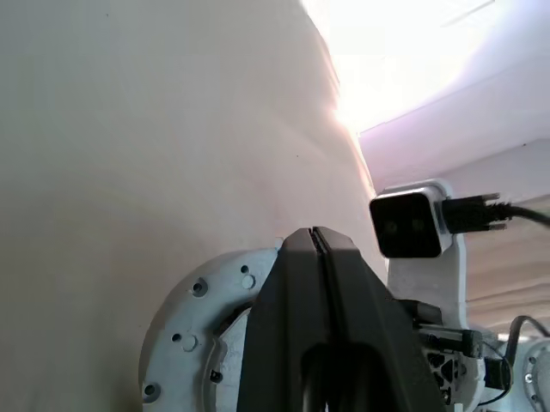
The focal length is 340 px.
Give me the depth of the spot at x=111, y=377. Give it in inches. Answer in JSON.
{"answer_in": 4.9}
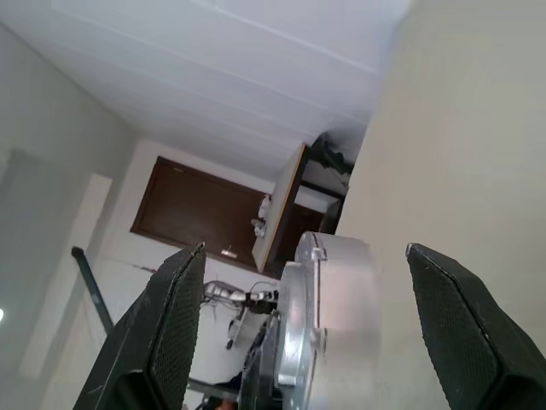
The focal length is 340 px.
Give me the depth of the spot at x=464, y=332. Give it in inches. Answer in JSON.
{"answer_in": 3.0}
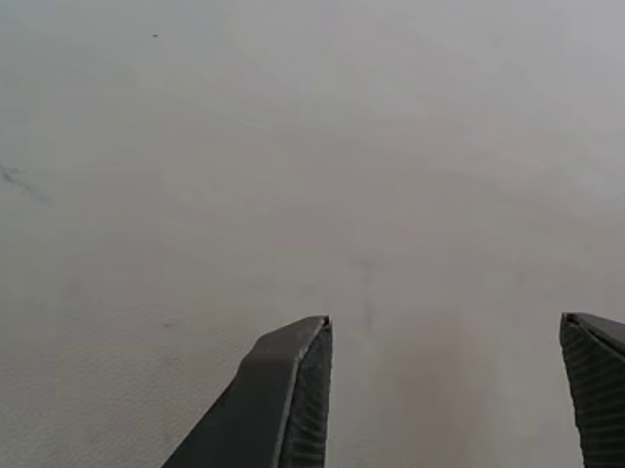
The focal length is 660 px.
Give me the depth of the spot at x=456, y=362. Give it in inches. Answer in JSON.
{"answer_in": 4.9}
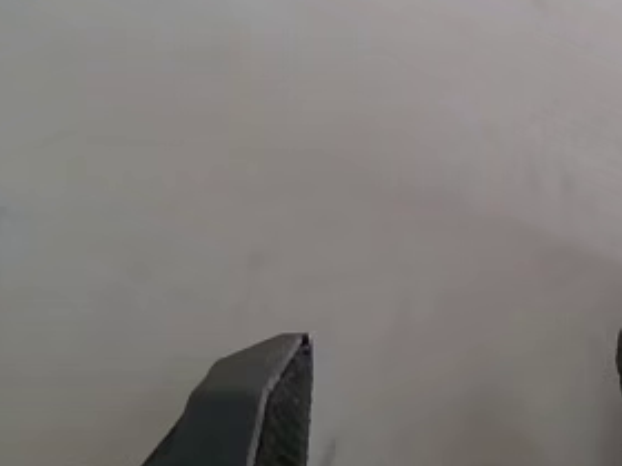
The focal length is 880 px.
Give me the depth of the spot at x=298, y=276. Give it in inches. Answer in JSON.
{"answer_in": 5.1}
